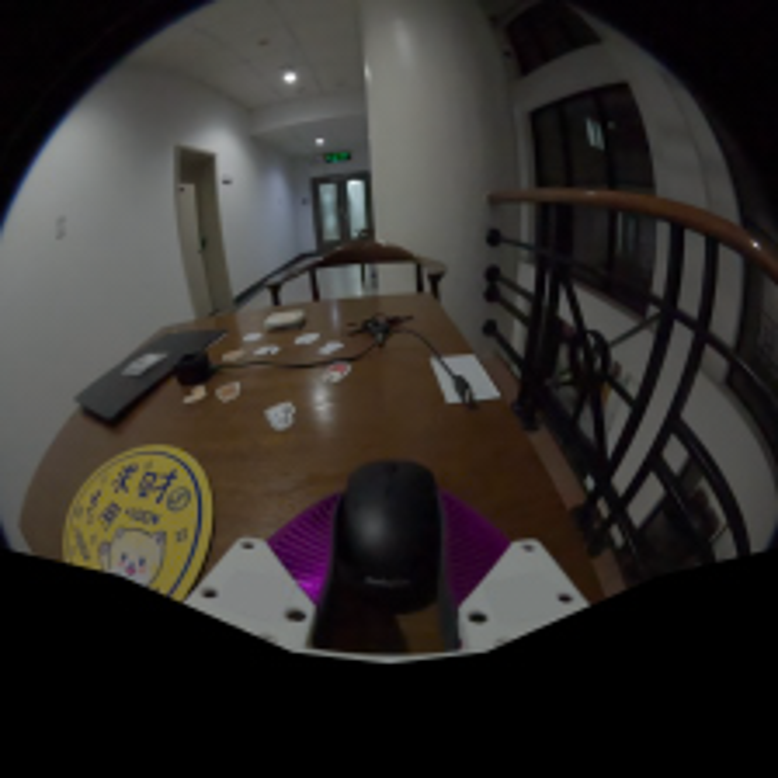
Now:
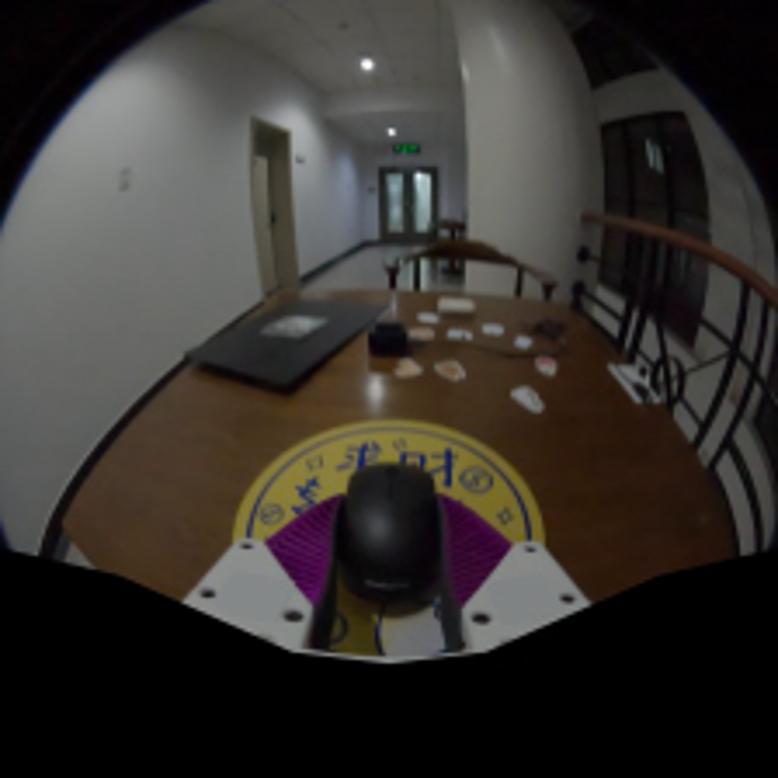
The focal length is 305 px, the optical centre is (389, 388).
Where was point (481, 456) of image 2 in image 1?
[193, 478]
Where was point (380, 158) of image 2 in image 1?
[311, 169]
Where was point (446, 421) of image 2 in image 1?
[189, 444]
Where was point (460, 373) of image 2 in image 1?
[234, 393]
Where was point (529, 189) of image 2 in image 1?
[428, 179]
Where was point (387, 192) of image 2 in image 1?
[320, 202]
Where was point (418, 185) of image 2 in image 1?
[351, 192]
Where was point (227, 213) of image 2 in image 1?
[154, 245]
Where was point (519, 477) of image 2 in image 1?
[210, 500]
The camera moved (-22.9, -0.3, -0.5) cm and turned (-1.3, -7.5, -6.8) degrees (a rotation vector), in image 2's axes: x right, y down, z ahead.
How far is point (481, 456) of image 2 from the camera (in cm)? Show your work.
Match in image 1: (193, 478)
Lens distortion: too large to triangulate
Estimated depth ≈ 24.6 cm
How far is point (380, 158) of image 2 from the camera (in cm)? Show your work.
Match in image 1: (311, 169)
Lens distortion: too large to triangulate
Estimated depth ≈ 537.6 cm
